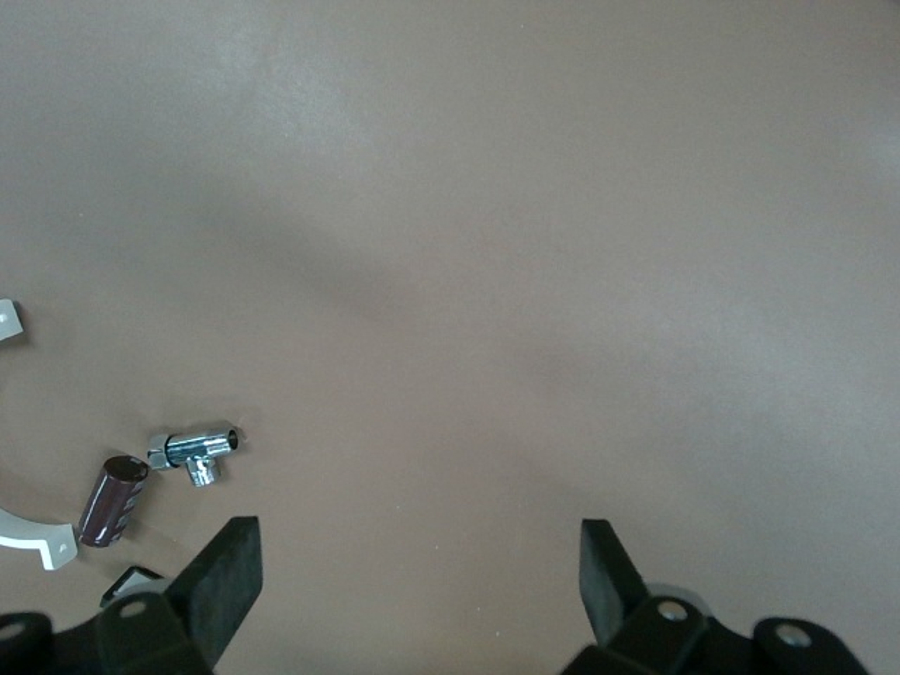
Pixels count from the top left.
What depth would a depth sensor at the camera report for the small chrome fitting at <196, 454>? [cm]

37.8

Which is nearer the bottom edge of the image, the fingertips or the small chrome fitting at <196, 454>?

the fingertips

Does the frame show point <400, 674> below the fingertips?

yes

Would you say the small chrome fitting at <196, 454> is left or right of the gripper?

left

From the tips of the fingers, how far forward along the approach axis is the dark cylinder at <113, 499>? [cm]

21.3

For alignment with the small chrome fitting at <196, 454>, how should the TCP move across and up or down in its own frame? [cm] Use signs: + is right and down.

(-17.0, 3.4)

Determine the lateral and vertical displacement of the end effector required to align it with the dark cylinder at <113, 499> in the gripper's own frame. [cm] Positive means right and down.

(-23.2, 6.8)

